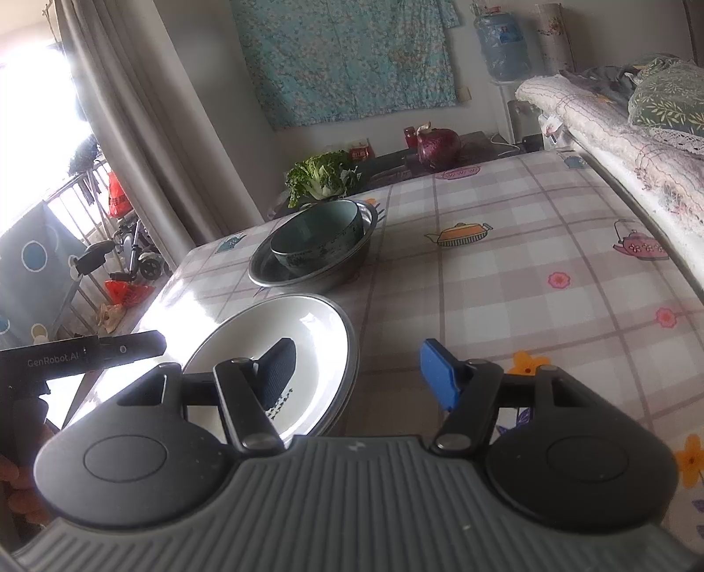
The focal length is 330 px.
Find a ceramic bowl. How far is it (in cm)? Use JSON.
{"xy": [316, 233], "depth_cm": 42.3}
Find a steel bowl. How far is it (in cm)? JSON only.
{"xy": [265, 265], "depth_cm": 40.2}
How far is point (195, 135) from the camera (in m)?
1.56
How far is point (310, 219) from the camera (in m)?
0.42
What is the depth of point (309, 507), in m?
0.04
